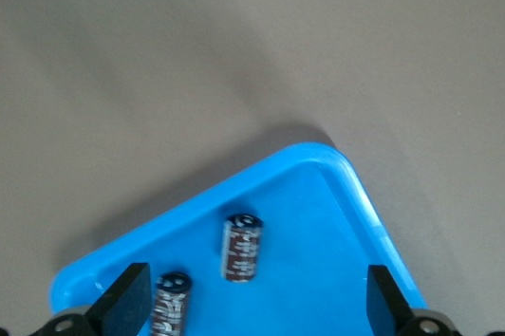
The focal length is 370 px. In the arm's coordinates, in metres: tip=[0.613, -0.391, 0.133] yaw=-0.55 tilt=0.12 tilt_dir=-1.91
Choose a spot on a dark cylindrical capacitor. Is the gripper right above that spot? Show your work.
Dark cylindrical capacitor: pixel (244, 227)
Spot straight below the gripper: (264, 188)
Offset right in the image ≈ -0.015 m
Offset up in the image ≈ -0.021 m
Image right, in the arm's axes = (cos(yaw), sin(yaw)) = (cos(-0.55), sin(-0.55)) = (0.853, -0.523)
Image up, in the arm's axes = (-sin(yaw), cos(yaw)) = (0.523, 0.853)
Move = offset right × image right + offset up × image up = -0.015 × (0.853, -0.523) + (-0.021) × (0.523, 0.853) = (-0.024, -0.010) m
Target = tip + move = (0.613, -0.391) + (-0.024, -0.010) = (0.589, -0.401) m
Length of the move = √((-0.024)² + (-0.010)²) = 0.026 m
Lined up (within 0.02 m)? 0.026 ≥ 0.02, so no
